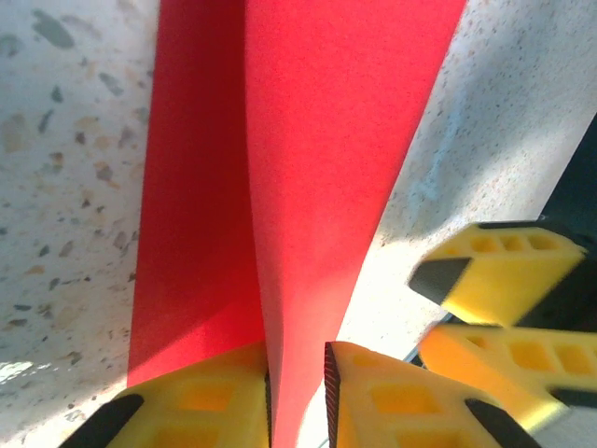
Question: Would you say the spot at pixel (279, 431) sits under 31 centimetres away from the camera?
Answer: Yes.

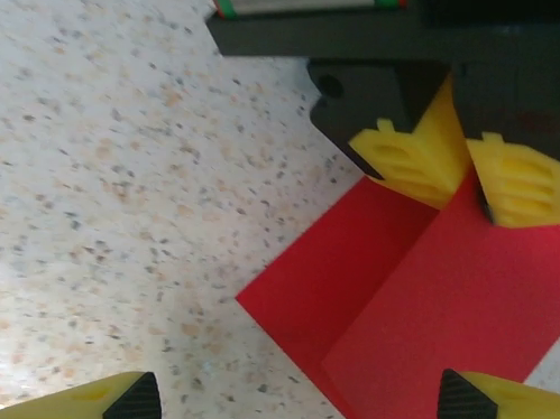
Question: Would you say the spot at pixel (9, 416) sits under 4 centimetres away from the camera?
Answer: No.

